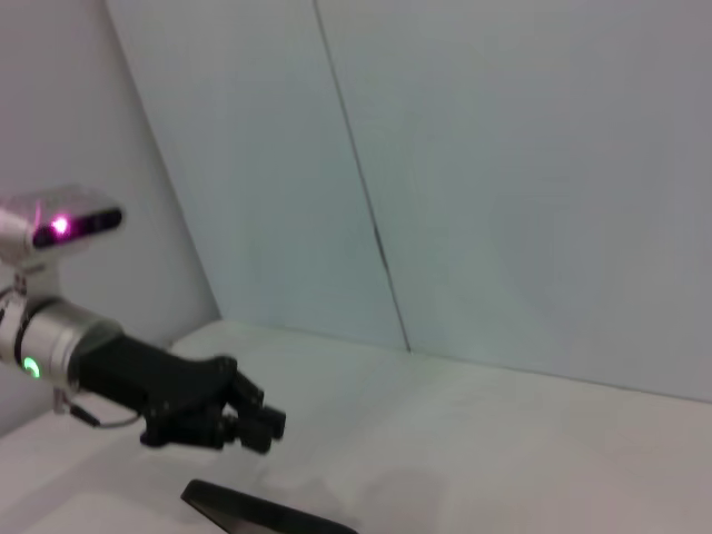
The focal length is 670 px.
Estimate the distance between the camera and the spot at [116, 97]. Reply in plain English.
The spot at [116, 97] lies at roughly 98.3 centimeters from the camera.
Estimate the distance between the camera and the spot at [474, 246]. Reply in plain English.
The spot at [474, 246] lies at roughly 68.4 centimeters from the camera.
Estimate the distance between the camera and the spot at [343, 421]. Reply in plain English.
The spot at [343, 421] lies at roughly 71.2 centimeters from the camera.
Estimate the distance between the camera and the spot at [118, 168]. Reply in plain English.
The spot at [118, 168] lies at roughly 99.3 centimeters from the camera.
Estimate the distance between the camera and the spot at [691, 433]. Reply in plain English.
The spot at [691, 433] lies at roughly 56.2 centimeters from the camera.
Estimate the distance between the camera and the spot at [250, 463]. Reply in plain English.
The spot at [250, 463] lies at roughly 67.0 centimeters from the camera.
How far into the scene is the spot at [270, 350], counting from the camera? Reply in plain English.
The picture puts the spot at [270, 350] at a depth of 94.5 centimeters.
Based on this photo, what's the distance between the spot at [270, 350] and the spot at [118, 168]? Reply in plain English.
Taking depth into account, the spot at [270, 350] and the spot at [118, 168] are 35.1 centimeters apart.
